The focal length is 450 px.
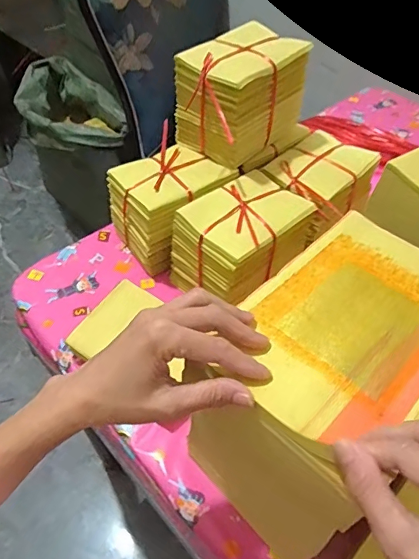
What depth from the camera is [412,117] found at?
1006 mm

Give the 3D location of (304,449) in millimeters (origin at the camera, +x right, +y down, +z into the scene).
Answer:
(62, 110, 290)

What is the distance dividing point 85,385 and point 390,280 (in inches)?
10.62

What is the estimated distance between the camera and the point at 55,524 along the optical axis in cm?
113.3

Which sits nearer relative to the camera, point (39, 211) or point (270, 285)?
point (270, 285)

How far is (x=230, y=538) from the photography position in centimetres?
45.6

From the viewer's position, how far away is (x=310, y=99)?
4.194ft

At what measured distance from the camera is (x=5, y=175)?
192.4 cm

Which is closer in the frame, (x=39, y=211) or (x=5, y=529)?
(x=5, y=529)

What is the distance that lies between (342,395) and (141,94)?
44.88 inches

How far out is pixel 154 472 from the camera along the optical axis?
507mm

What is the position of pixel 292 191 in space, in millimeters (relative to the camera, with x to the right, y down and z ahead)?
(120, -127, 645)

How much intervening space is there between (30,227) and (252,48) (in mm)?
1417

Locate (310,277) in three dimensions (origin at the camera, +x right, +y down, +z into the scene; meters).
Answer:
(0.089, -0.002, 0.393)

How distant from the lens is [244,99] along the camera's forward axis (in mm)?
576

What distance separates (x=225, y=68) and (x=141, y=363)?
1.464 feet

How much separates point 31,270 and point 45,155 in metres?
1.25

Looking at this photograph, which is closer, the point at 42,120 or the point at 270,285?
the point at 270,285

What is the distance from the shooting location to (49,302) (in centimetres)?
65.2

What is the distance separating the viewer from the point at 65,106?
1.67m

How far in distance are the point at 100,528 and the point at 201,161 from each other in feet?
3.20

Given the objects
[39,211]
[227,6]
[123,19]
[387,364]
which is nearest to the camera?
[387,364]

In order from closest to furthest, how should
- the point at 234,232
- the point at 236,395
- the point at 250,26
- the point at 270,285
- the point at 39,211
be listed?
the point at 236,395 < the point at 270,285 < the point at 234,232 < the point at 250,26 < the point at 39,211
